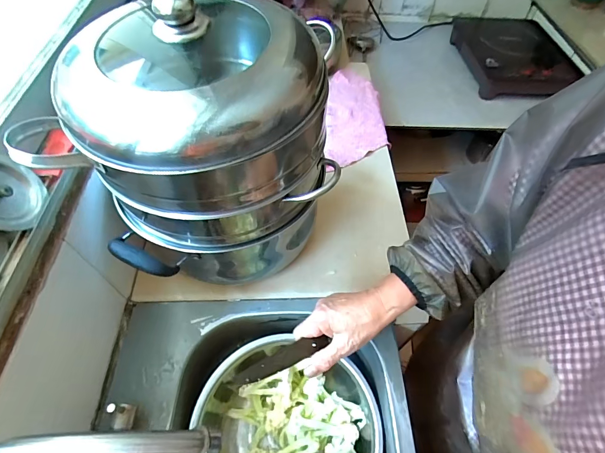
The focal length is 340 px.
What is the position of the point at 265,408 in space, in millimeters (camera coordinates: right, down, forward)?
(-58, 284, 534)

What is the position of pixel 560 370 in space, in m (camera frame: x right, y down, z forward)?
(0.185, 0.104, 0.236)

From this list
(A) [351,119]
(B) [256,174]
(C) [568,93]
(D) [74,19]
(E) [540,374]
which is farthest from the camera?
(A) [351,119]

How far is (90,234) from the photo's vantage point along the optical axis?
455 mm

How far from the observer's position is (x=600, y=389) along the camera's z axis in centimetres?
19.8

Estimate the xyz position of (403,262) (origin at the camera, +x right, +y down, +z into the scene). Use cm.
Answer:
(12.3, 4.3, 40.5)

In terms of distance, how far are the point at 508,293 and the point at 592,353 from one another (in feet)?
0.285

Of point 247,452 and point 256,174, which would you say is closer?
point 256,174

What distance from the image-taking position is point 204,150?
30.2cm

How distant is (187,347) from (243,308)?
95 millimetres

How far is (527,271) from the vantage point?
0.926ft

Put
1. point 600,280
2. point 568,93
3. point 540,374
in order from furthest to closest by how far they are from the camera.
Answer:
point 568,93 → point 540,374 → point 600,280

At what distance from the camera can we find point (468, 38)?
108.8 cm

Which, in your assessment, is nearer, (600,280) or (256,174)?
(600,280)

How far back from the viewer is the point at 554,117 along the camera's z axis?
0.990ft

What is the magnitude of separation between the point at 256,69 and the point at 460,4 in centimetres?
116.0

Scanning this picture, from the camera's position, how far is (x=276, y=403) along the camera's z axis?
1.697 ft

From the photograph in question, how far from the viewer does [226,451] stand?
21.53 inches

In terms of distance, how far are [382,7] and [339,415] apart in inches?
48.09

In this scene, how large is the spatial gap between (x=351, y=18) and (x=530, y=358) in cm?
117.3

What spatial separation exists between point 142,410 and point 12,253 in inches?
9.86

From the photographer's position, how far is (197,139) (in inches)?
11.44

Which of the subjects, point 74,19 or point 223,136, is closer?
point 223,136
